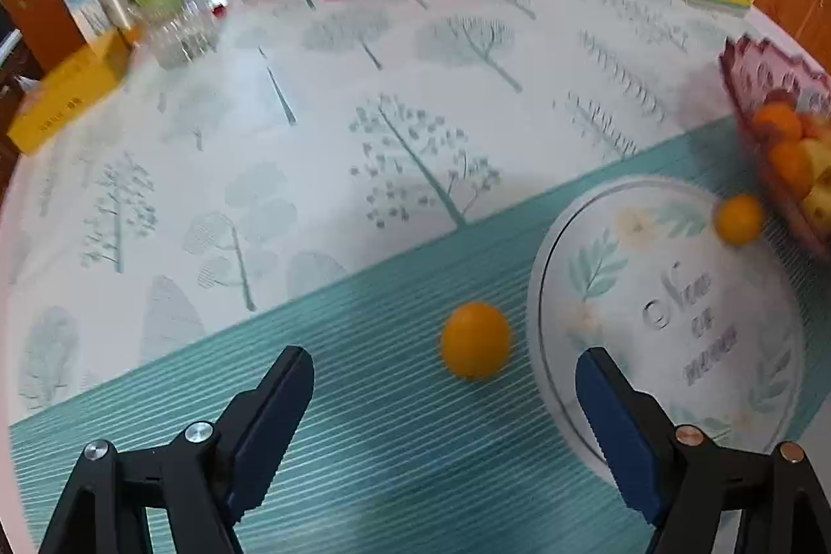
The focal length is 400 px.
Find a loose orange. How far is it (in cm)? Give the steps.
Location: (475, 339)
Opposite edges: (464, 378), (489, 304)
Apparent size = sqrt((489 - 464)^2 + (378 - 304)^2) = 78 px
Actual size: about 3.4 cm
Distance from the camera = focal length * actual size / apparent size = 400 * 3.4 / 78 = 17.4 cm
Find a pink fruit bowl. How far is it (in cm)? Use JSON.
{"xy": [758, 75], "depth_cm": 24.2}
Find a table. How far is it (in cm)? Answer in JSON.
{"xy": [326, 146], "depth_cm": 25.5}
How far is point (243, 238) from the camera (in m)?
0.222
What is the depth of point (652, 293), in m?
0.202
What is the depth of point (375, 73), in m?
0.292
